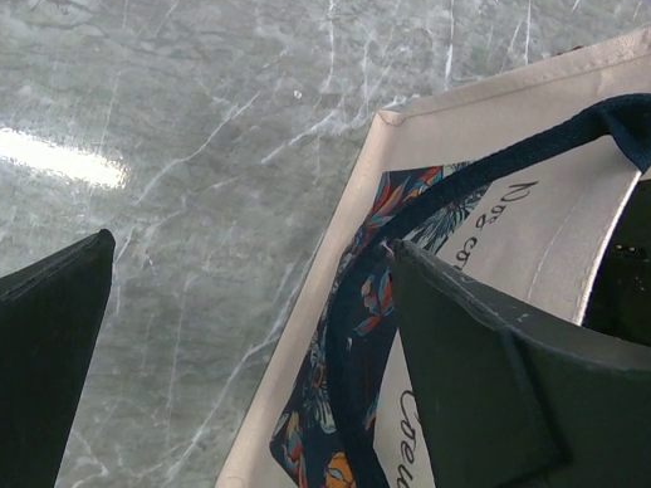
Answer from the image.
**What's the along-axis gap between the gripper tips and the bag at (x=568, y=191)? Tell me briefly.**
The axial distance from the jaws to the bag at (x=568, y=191) is 4.2 centimeters.

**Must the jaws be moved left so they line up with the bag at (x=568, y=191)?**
no

